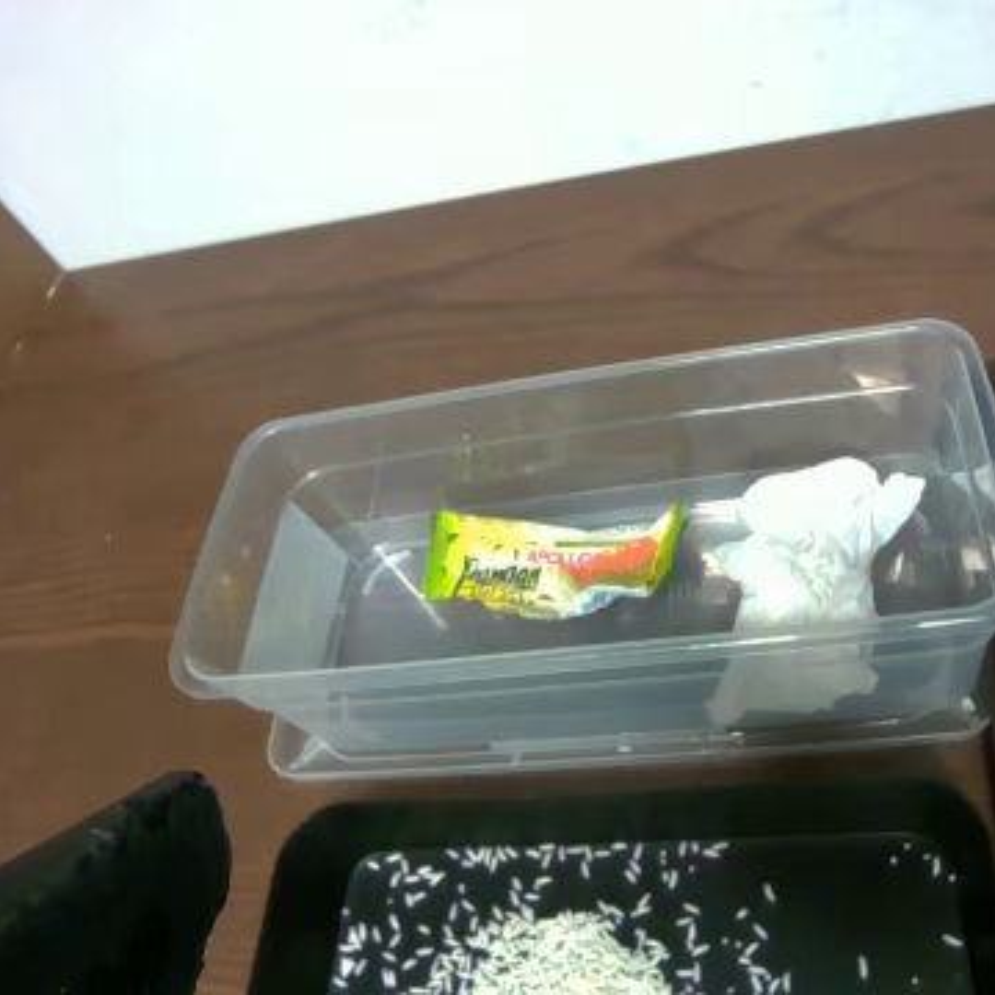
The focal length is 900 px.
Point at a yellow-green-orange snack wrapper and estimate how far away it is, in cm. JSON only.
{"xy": [543, 570], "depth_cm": 42.3}
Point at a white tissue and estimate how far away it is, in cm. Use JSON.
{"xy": [819, 512], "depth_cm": 39.4}
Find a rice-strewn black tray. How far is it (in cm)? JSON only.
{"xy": [813, 838], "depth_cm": 34.8}
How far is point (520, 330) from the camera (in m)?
0.562
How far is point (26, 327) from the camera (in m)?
0.704
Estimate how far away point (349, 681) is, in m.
0.327
